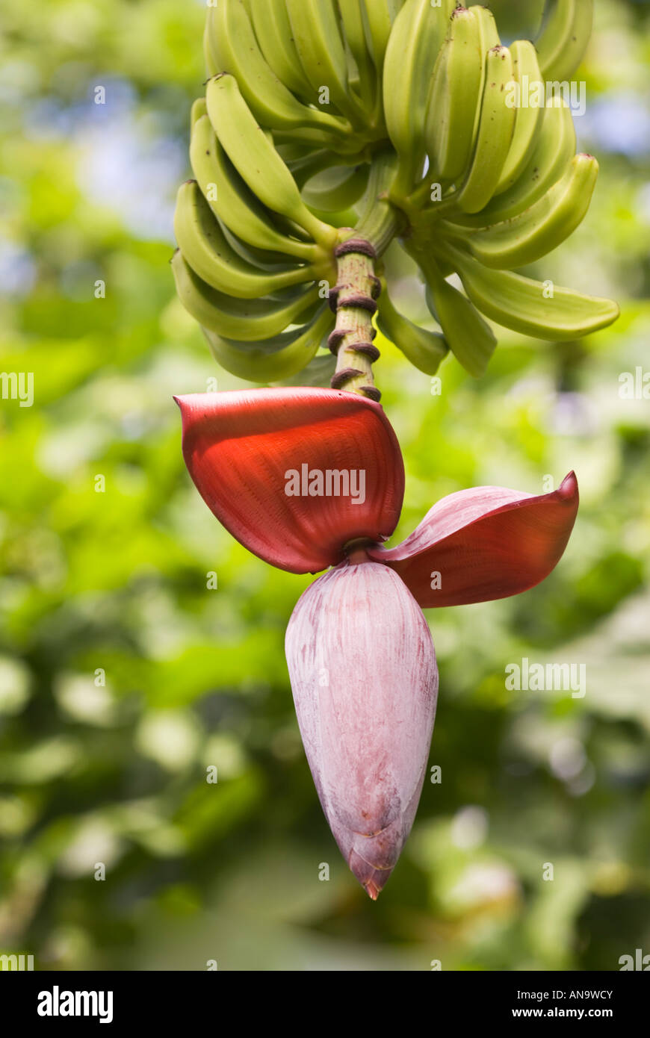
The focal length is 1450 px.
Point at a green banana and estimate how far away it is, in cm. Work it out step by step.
Pixel: (455, 96)
Endpoints: (444, 180), (465, 10)
Apparent span = sqrt((465 - 444)^2 + (180 - 10)^2) = 171 px
Actual span ≈ 12.3 cm
Depth = focal length * actual span / apparent span = 1450 * 12.3 / 171 = 104.3 cm
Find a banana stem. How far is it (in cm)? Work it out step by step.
Pixel: (354, 318)
Endpoints: (352, 233), (354, 390)
Apparent span = sqrt((354 - 352)^2 + (390 - 233)^2) = 157 px
Actual span ≈ 10.5 cm
Depth = focal length * actual span / apparent span = 1450 * 10.5 / 157 = 97.0 cm
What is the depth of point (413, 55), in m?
1.059
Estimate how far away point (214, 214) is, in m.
1.095
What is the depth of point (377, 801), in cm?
88.2
